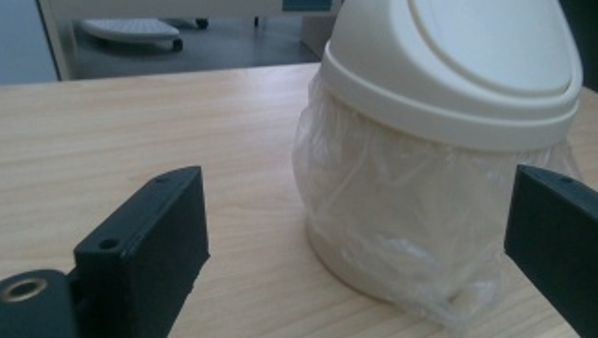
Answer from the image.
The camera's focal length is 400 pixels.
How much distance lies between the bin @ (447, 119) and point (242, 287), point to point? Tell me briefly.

Roughly 6.2 inches.

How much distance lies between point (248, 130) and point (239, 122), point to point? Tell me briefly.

Roughly 0.7 inches.

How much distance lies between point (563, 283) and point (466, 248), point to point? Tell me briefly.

Roughly 5.2 inches.

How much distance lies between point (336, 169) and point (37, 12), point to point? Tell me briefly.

Roughly 53.7 inches.

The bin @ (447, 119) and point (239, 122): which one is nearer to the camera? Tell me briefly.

The bin @ (447, 119), by the look of it.

